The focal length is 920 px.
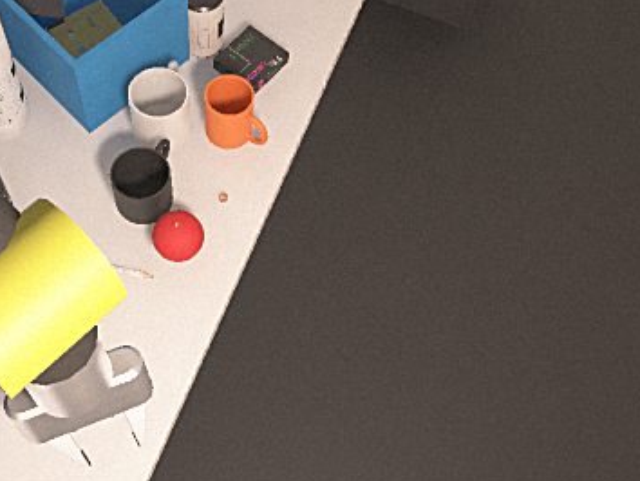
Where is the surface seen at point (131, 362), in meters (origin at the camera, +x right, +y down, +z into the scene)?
(-0.159, 0.102, 0.773)

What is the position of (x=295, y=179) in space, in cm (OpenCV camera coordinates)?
(-6.4, -15.9, 239.1)

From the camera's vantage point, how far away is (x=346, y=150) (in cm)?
244.1

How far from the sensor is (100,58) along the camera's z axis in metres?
1.22

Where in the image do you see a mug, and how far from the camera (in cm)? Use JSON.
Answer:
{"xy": [141, 181], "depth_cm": 131.7}

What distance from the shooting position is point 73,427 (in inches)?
31.42

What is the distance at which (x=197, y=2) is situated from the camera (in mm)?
1310

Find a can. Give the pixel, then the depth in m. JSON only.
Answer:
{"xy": [205, 15], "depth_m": 1.317}

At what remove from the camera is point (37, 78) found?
136.2 cm

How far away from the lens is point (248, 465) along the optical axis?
2093mm

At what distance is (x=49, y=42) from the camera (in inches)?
47.30

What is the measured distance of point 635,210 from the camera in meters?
2.46
